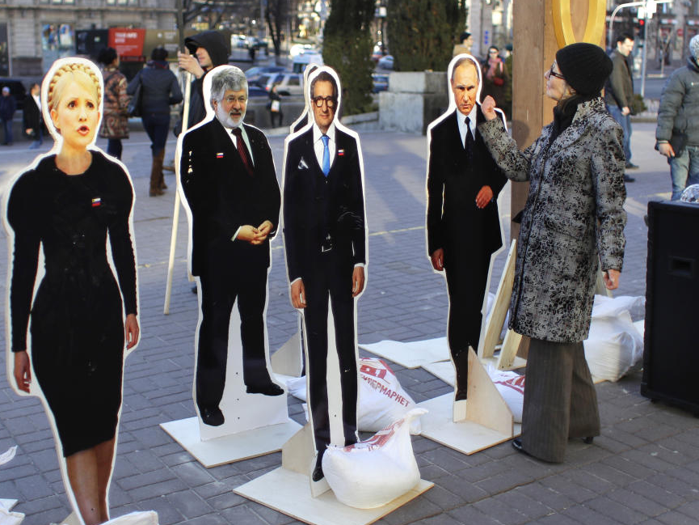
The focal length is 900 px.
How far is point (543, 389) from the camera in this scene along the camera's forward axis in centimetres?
448

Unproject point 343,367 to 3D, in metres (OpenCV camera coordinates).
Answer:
(-0.03, 0.51, 4.34)

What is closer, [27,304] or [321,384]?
[27,304]

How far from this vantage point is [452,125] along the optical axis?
4816 mm

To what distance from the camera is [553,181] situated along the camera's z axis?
4.35m

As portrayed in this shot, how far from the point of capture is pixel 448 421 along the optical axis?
5.04m

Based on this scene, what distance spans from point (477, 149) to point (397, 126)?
15739mm

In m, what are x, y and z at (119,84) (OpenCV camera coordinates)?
(-2.58, -1.99, 10.05)

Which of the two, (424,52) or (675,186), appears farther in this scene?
(424,52)

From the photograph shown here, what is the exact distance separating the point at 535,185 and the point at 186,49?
4.14 metres

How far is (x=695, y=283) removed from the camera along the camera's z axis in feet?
16.2

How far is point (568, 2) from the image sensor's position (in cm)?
569

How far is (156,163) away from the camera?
11871 mm

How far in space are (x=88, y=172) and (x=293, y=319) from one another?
152 inches

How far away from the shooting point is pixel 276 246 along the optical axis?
31.7ft

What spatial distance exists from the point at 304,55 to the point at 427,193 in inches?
1849

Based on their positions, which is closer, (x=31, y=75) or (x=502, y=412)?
(x=502, y=412)

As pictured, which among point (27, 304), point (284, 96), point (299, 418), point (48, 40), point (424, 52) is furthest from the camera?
point (48, 40)

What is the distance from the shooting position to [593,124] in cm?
427

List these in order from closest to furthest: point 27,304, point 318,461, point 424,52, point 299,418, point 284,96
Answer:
point 27,304 < point 318,461 < point 299,418 < point 424,52 < point 284,96

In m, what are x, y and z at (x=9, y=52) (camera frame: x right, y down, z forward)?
(-21.66, -13.38, 57.14)

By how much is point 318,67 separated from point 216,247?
99 centimetres

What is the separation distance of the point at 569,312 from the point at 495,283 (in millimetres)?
3958
